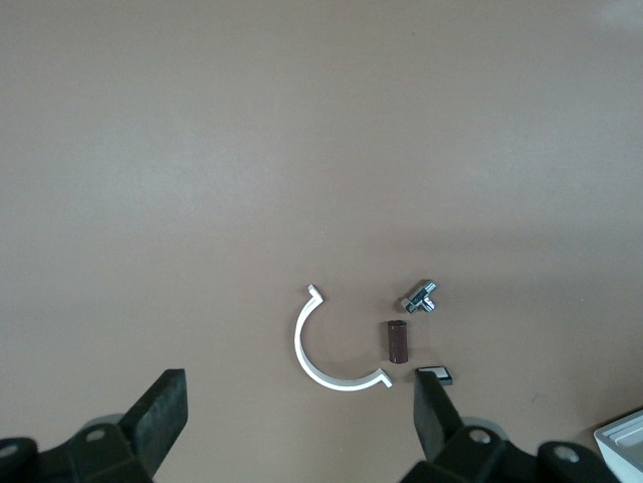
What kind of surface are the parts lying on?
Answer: They're on a plain, smooth beige-grey surface with a slight sheen.
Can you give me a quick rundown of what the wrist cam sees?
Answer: A white curved piece, a shiny metal fitting and a dark brown cylinder are grouped together right of center in the lower half. Black gripper fingers come in from the bottom edge, and one partly covers a small item with a light top. Part of a pale tray-like object shows at the lower right, and the rest is mostly bare.
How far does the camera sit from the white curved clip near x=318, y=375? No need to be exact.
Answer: Roughly 0.61 m.
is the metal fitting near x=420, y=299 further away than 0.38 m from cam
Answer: Yes.
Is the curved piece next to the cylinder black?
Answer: No, the curved piece is white.
